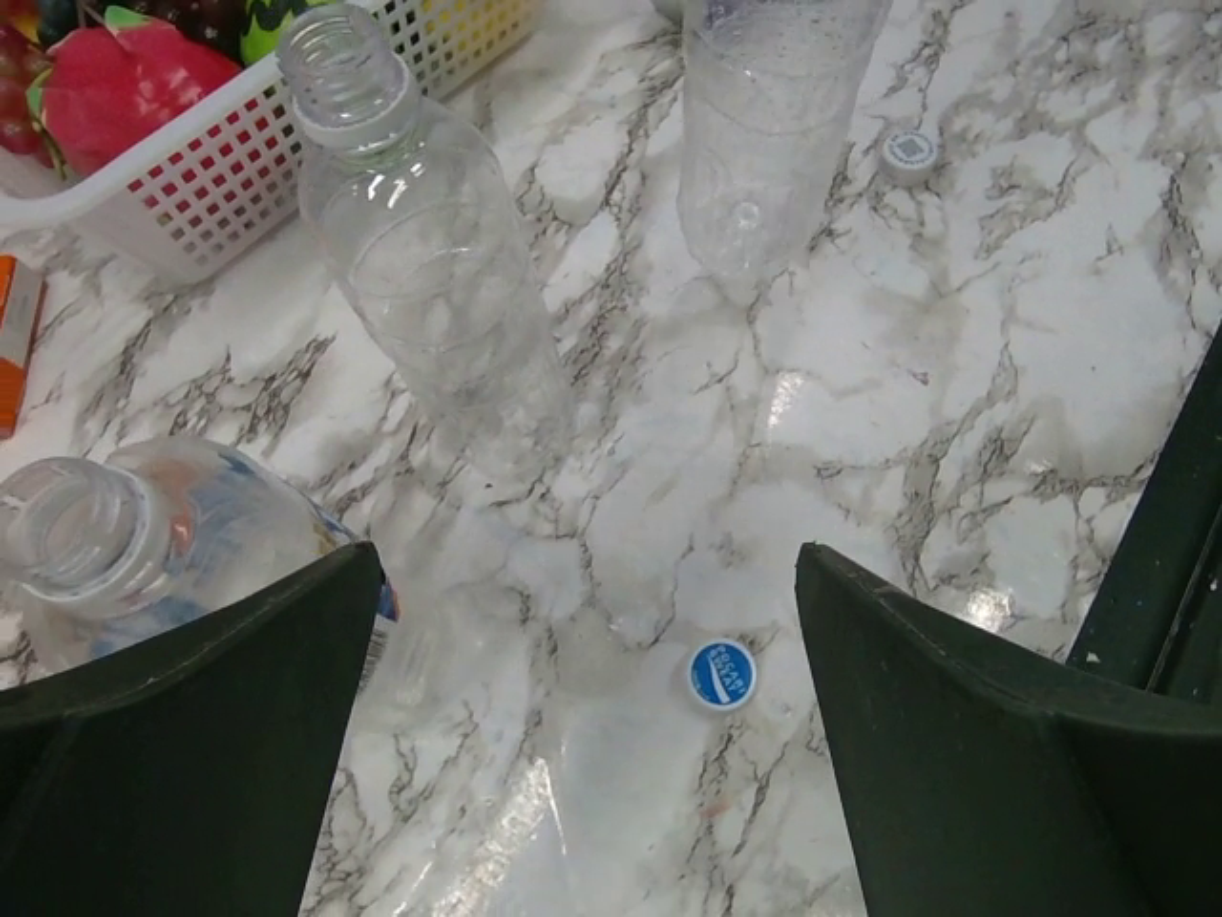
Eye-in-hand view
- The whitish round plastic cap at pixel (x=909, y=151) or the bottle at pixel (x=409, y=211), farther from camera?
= whitish round plastic cap
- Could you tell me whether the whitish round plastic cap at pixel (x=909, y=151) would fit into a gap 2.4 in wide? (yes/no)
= Yes
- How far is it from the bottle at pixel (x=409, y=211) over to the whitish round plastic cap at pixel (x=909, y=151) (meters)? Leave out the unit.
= 0.307
